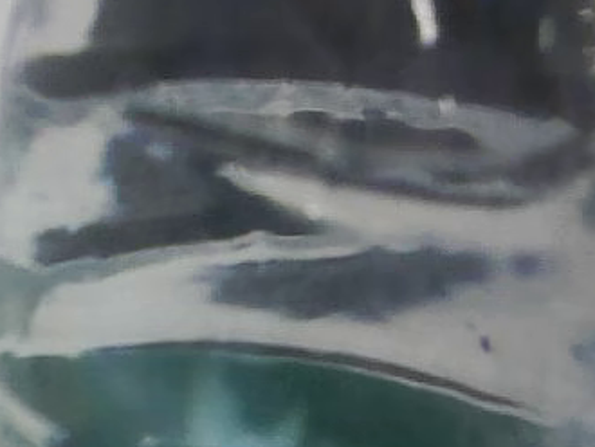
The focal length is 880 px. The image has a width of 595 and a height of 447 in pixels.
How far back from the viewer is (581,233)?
31.6 centimetres

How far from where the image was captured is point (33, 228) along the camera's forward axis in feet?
0.926

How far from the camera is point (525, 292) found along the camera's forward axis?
281mm

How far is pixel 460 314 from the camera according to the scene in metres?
0.269
